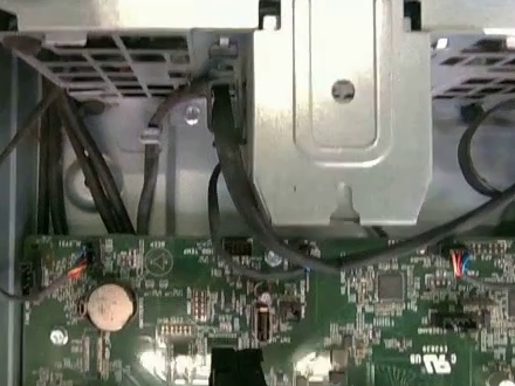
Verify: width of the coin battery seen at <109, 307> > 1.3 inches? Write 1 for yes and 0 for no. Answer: 0
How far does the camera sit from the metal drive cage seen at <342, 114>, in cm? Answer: Approximately 12.4 centimeters.
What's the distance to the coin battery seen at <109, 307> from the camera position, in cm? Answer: 19.8 centimeters from the camera.
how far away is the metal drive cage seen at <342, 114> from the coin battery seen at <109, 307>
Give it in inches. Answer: ~5.1 inches
